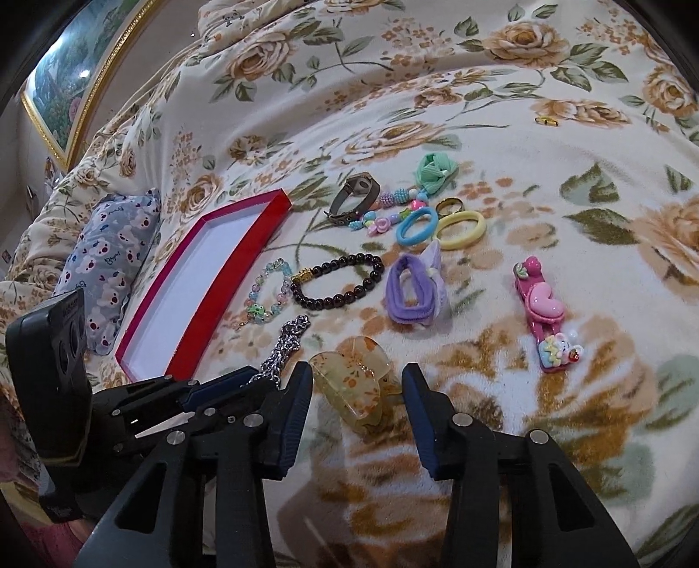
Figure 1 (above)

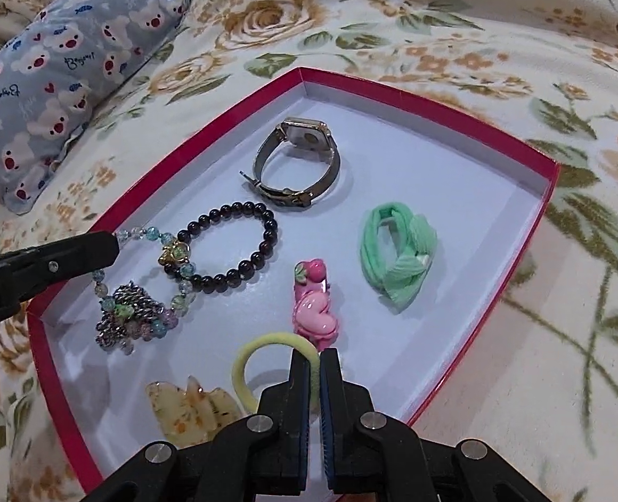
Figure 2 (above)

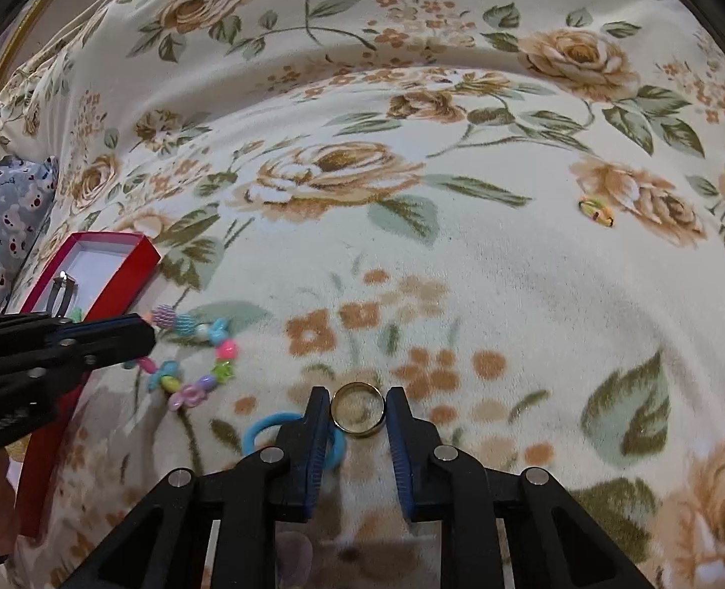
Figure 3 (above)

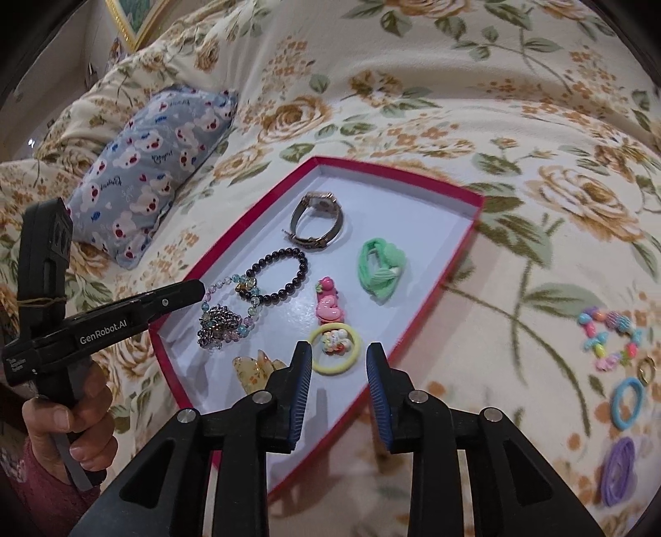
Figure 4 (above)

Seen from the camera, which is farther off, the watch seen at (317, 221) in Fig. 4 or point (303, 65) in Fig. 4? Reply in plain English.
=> Point (303, 65) in Fig. 4 is more distant.
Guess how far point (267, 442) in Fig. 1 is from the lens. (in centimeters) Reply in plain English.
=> 7.0cm.
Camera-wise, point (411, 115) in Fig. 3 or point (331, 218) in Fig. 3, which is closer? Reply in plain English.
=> Point (331, 218) in Fig. 3 is nearer the lens.
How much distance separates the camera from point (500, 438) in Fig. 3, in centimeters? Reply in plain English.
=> About 10.0cm from the camera.
